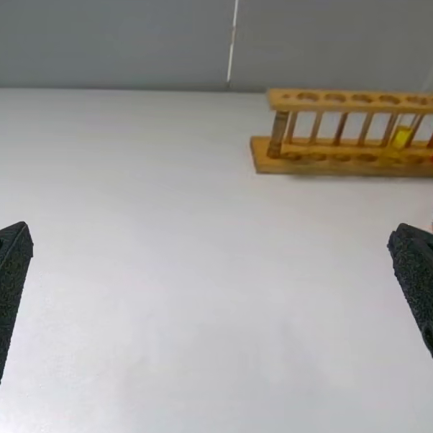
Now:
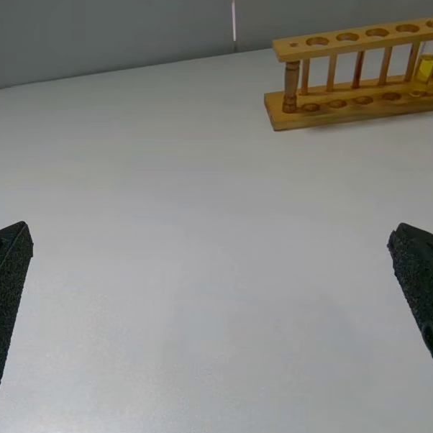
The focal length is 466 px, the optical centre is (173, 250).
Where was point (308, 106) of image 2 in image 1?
[290, 155]
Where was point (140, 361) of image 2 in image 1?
[102, 379]
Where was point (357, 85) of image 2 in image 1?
[338, 143]
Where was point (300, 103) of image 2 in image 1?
[284, 150]
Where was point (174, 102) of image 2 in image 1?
[164, 130]
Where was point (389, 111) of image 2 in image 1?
[364, 172]
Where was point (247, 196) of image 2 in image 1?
[224, 231]
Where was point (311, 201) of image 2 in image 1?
[284, 245]
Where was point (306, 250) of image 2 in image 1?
[275, 291]
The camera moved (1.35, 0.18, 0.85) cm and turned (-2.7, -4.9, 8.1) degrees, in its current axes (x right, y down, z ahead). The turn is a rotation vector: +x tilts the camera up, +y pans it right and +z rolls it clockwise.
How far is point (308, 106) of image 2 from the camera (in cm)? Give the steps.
Same point in image 1: (290, 155)
Lens distortion: small
With the camera's turn undone = (290, 155) rotated by (2.7, 4.9, -8.1) degrees = (318, 110)
Parallax in x = 318 - 308 = 10 px
Pixels from centre = 318 - 173 = 145 px
Depth = (focal length · move right - pixels from centre · move ahead) / parallax = (466 · 1.35 - 145 · 0.85) / 10 = (629.1 - 123.25) / 10 = 505.85 / 10 = 50.6 cm
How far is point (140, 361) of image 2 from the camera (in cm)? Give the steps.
Same point in image 1: (102, 379)
Lens distortion: small
With the camera's turn undone = (102, 379) rotated by (2.7, 4.9, -8.1) degrees = (160, 361)
Parallax in x = 160 - 140 = 20 px
Pixels from centre = 160 - 173 = -13 px
Depth = (focal length · move right - pixels from centre · move ahead) / parallax = (466 · 1.35 - (-13) · 0.85) / 20 = (629.1 - (-11.05)) / 20 = 640.15 / 20 = 32.0 cm
